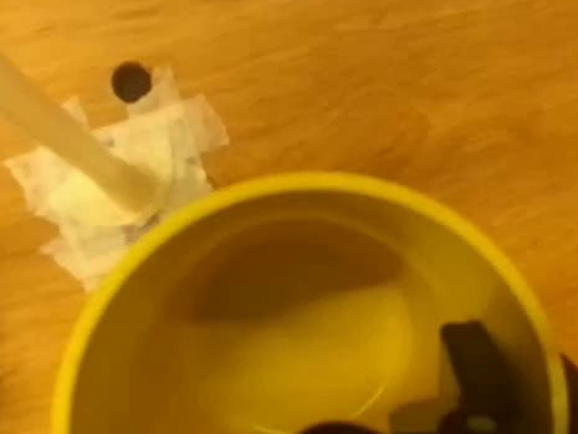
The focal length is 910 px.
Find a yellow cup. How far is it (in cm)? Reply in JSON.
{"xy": [264, 316], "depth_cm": 20.0}
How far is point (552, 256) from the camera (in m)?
0.22
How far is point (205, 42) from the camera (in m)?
0.21
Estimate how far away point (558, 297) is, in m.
0.22
